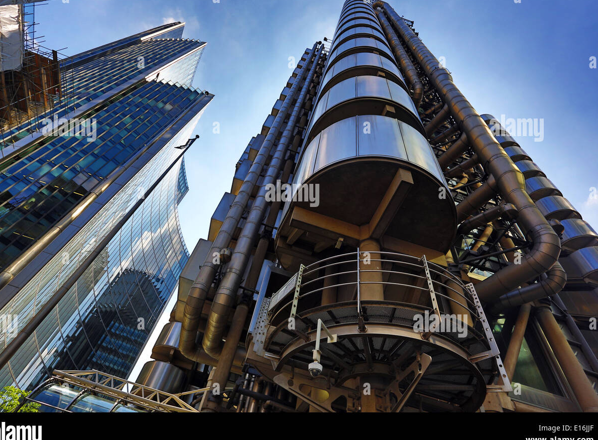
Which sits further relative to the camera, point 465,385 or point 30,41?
point 30,41

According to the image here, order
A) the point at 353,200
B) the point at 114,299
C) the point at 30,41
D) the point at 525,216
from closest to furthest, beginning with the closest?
the point at 353,200 < the point at 525,216 < the point at 30,41 < the point at 114,299

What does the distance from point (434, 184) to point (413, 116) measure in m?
5.10

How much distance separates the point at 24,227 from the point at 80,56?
195 feet

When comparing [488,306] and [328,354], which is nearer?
[328,354]

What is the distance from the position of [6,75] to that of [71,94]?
34.9 metres

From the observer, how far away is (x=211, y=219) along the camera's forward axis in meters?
18.8

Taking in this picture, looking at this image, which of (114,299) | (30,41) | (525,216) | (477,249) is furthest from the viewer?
(114,299)

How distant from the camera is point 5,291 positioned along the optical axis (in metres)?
31.2

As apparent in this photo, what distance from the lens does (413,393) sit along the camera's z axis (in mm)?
9120

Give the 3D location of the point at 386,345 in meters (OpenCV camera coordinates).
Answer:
(2.11, 3.03, 7.59)

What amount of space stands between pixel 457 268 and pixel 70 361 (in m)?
59.6

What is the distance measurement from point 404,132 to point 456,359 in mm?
7741

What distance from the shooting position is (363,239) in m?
11.0

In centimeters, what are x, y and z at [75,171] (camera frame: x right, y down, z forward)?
(-3448, -758, 4714)

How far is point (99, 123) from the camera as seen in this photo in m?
56.7

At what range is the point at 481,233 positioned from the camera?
19.5m

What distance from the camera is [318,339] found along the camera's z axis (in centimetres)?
637

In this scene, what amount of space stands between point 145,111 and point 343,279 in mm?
77599

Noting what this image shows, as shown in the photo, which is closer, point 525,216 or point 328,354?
point 328,354

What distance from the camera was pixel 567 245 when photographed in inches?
868

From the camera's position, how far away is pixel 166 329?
57.7 ft

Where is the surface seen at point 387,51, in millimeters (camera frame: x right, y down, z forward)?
(5710, -10877, 20129)
